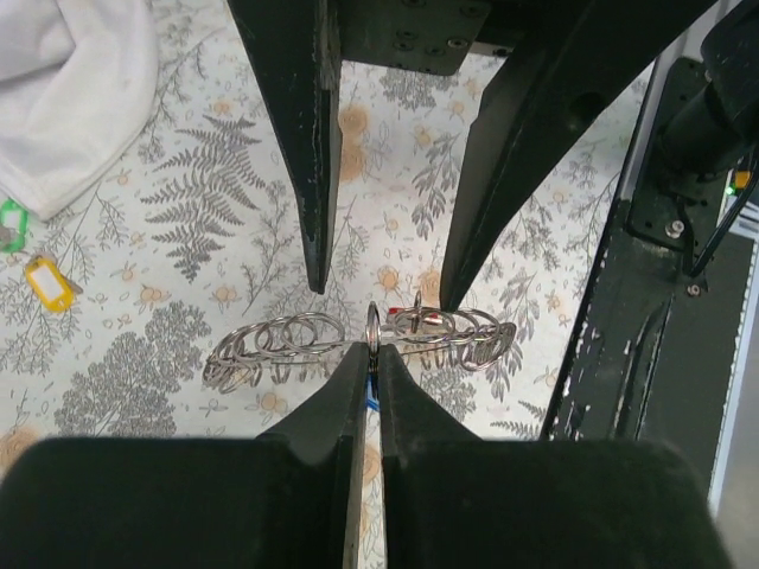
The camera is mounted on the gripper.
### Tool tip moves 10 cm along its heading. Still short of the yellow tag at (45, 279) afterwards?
Yes.

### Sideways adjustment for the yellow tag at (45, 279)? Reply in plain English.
To be in line with the yellow tag at (45, 279), the fingertips should slide 10.4 in to the left.

